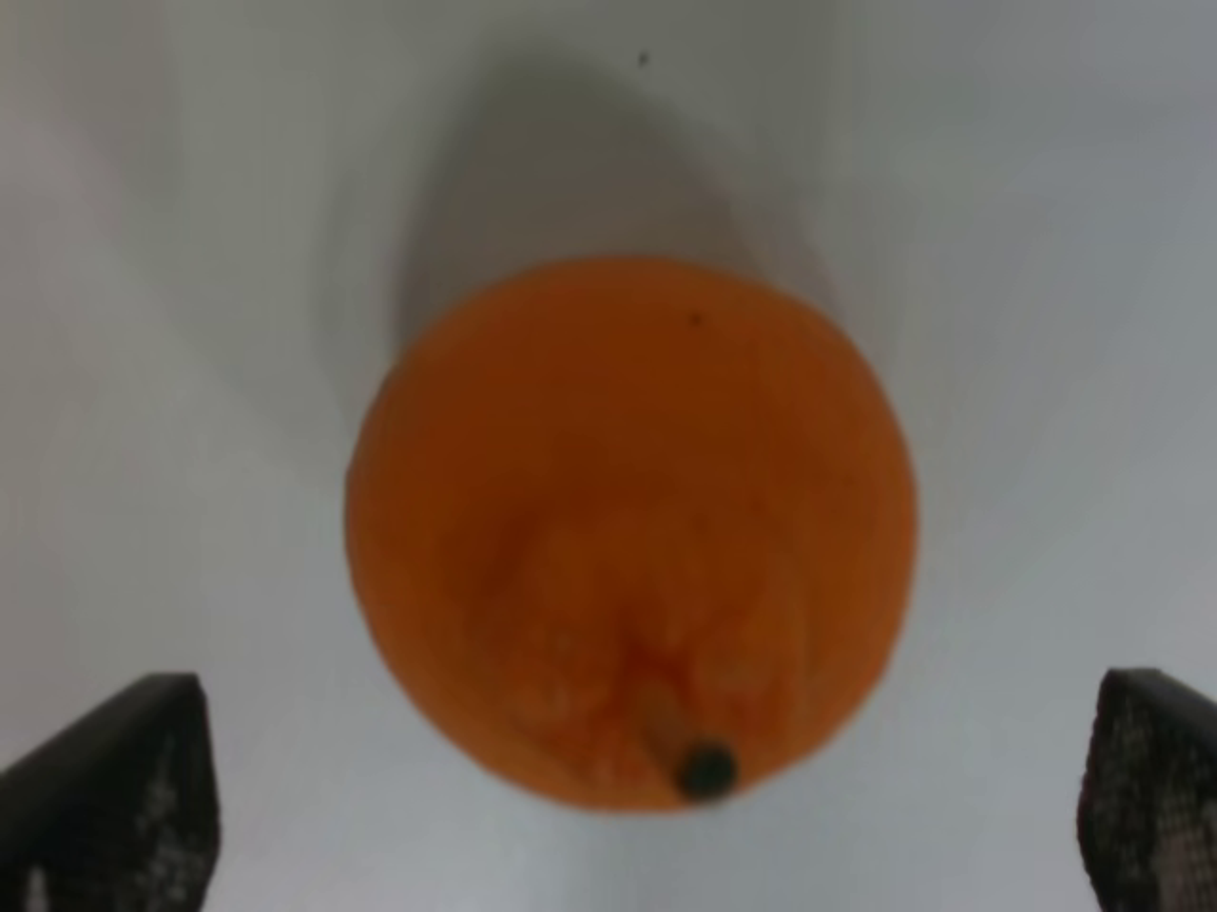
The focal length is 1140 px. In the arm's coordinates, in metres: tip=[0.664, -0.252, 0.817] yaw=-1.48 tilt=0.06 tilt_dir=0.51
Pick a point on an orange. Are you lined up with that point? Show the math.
Orange: at (626, 513)
Where the gripper would land: (647, 707)
Gap right in the image ≈ -0.002 m
Gap up in the image ≈ 0.017 m
Image right, in the arm's axes = (cos(yaw), sin(yaw)) = (cos(-1.48), sin(-1.48)) = (0.091, -0.996)
Image up, in the arm's axes = (-sin(yaw), cos(yaw)) = (0.996, 0.091)
Move = gap right × image right + gap up × image up = -0.002 × (0.091, -0.996) + 0.017 × (0.996, 0.091) = (0.017, 0.004) m
Target = tip + move = (0.664, -0.252) + (0.017, 0.004) = (0.681, -0.248) m
Distance to move = √(0.017² + 0.004²) = 0.017 m
Lined up (within 0.02 m)? 0.017 < 0.02, so yes
